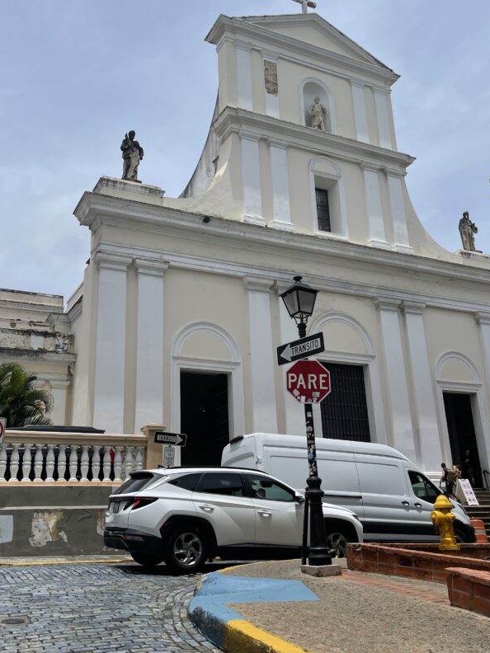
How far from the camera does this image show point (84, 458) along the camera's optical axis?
500 inches

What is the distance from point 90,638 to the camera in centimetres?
530

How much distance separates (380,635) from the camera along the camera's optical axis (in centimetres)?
499

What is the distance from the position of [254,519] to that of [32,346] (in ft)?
45.6

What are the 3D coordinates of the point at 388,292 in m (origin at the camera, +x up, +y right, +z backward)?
(1.08, 4.46, -21.37)

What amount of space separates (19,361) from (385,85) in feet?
52.6

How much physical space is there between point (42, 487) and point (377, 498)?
6.29 meters

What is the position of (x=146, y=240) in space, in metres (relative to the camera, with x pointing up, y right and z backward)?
(2.30, -2.62, -17.93)

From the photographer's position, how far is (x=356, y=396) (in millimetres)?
20200

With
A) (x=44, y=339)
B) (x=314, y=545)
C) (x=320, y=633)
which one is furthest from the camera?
(x=44, y=339)

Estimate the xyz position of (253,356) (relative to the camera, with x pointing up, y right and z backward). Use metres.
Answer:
(-0.80, 0.23, -18.49)

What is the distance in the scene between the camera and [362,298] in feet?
68.9

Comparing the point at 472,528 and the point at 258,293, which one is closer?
the point at 472,528

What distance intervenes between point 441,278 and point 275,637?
63.5 feet

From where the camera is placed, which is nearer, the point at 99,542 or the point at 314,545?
the point at 314,545

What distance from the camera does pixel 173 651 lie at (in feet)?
16.4

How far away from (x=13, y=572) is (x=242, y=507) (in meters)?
3.26

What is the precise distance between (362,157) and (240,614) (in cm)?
1945

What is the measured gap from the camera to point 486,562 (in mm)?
6605

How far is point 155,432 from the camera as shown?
13640mm

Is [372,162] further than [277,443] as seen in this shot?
Yes

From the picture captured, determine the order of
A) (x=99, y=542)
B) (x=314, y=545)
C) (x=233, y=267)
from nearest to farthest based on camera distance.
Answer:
(x=314, y=545), (x=99, y=542), (x=233, y=267)

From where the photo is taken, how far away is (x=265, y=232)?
19457 mm
